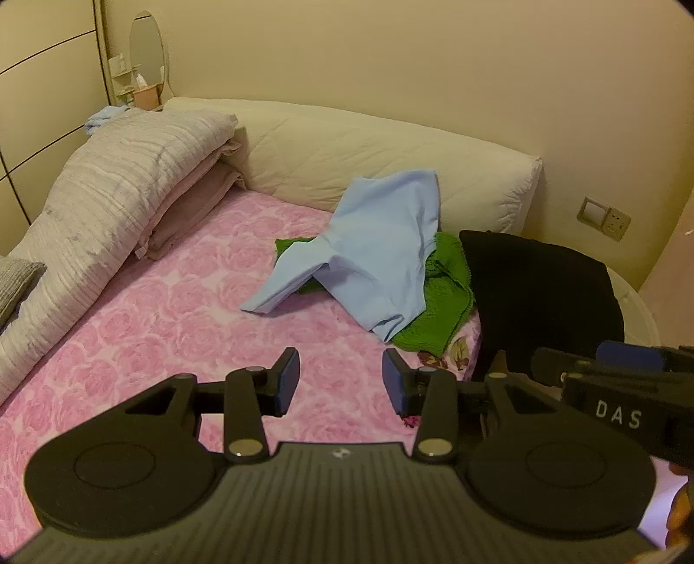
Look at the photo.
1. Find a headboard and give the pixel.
column 347, row 143
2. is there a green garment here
Yes
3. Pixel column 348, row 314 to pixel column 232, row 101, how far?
97.8 centimeters
